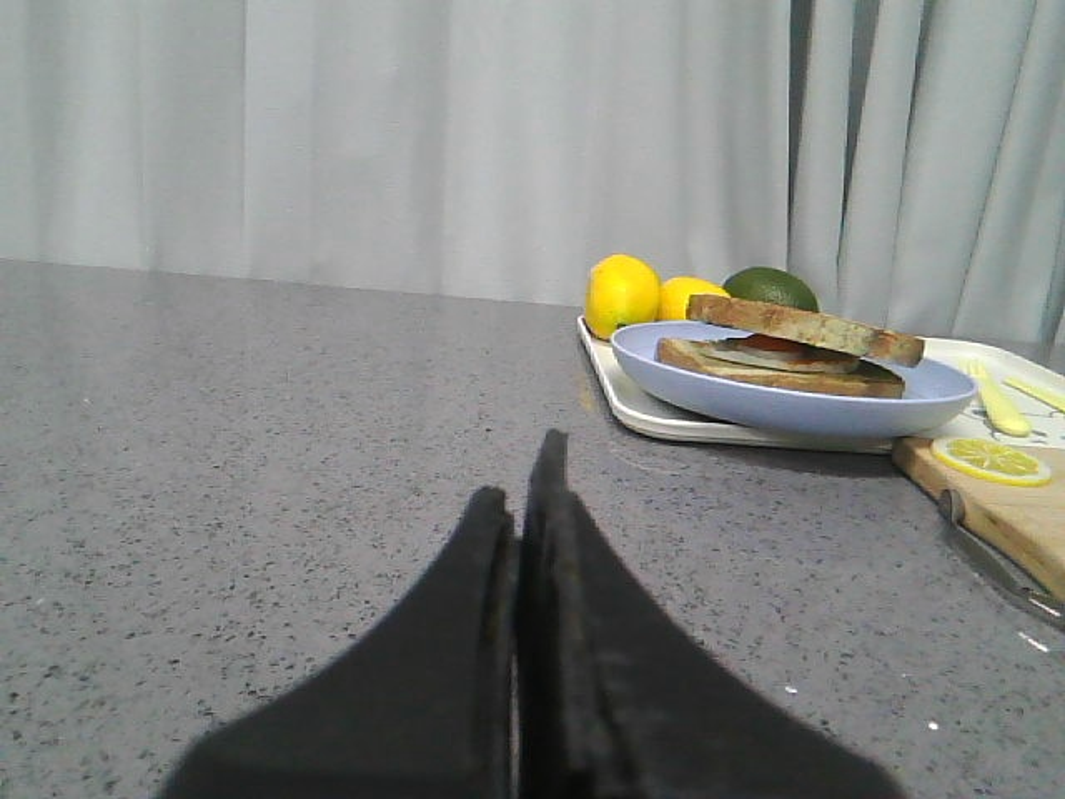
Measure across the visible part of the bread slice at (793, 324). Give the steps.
Actual size ≈ 14.0 cm
Edge pixels: (690, 302), (923, 352)
Apparent size = sqrt((923 - 690)^2 + (352 - 302)^2) = 238 px
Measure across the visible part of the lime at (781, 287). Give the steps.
Actual size ≈ 6.9 cm
Edge pixels: (728, 278), (813, 293)
Apparent size = sqrt((813 - 728)^2 + (293 - 278)^2) = 86 px
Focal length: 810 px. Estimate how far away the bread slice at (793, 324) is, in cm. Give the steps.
Distance from the camera = focal length * actual size / apparent size = 810 * 14.0 / 238 = 47.6 cm
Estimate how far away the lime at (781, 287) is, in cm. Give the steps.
Distance from the camera = focal length * actual size / apparent size = 810 * 6.9 / 86 = 65.0 cm
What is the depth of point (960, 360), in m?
0.718
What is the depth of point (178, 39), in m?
0.706
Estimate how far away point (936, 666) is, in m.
0.290
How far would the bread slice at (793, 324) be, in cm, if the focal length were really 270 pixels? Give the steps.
Distance from the camera = focal length * actual size / apparent size = 270 * 14.0 / 238 = 15.9 cm
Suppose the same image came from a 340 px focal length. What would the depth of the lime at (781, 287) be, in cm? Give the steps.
Distance from the camera = focal length * actual size / apparent size = 340 * 6.9 / 86 = 27.3 cm
